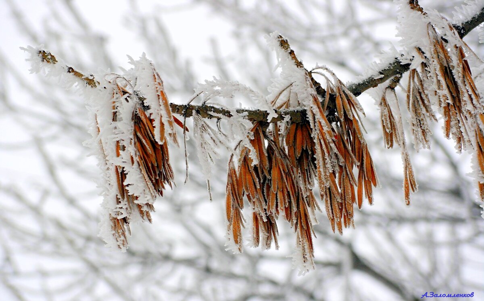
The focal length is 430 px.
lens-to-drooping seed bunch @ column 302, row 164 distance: 358 millimeters
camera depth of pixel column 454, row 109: 322 millimeters
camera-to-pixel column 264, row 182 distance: 353 millimeters
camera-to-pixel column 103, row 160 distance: 322 millimeters
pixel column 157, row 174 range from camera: 314 millimeters
